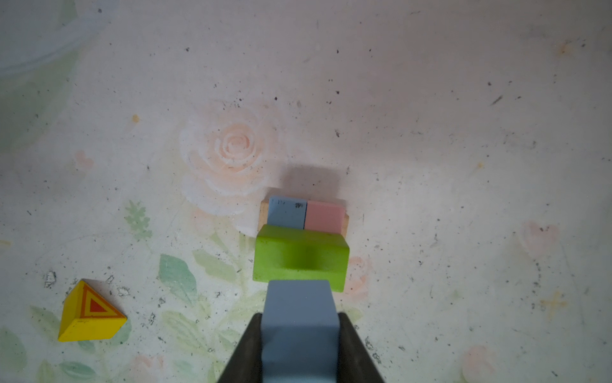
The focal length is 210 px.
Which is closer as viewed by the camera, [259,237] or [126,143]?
[259,237]

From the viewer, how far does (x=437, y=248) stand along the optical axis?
19.8cm

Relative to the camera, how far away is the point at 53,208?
194 mm

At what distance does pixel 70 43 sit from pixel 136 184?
0.373ft

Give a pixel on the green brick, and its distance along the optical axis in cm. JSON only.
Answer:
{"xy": [302, 259], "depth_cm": 13.6}

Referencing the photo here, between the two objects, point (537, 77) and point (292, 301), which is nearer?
point (292, 301)

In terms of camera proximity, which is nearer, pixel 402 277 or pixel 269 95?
pixel 269 95

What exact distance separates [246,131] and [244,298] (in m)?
0.145

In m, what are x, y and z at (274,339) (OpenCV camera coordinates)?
(-0.009, 0.049, 0.082)

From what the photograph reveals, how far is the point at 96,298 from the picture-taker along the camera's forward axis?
201 mm

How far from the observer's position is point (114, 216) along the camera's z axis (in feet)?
0.639

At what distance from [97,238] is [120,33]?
0.166 meters

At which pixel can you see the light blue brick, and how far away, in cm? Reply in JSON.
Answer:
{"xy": [286, 213], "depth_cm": 16.2}

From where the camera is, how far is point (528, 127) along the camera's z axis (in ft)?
0.594

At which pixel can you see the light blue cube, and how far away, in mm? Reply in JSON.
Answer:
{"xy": [298, 299], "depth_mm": 96}

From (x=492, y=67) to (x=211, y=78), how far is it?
229 mm

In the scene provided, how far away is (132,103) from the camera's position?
0.180 metres

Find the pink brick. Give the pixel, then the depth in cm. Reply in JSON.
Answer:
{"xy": [324, 216], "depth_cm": 16.3}

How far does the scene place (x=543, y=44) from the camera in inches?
6.75

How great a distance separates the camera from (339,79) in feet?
0.579

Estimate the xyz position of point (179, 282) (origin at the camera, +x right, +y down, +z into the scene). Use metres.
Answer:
(-0.115, 0.071, 0.204)
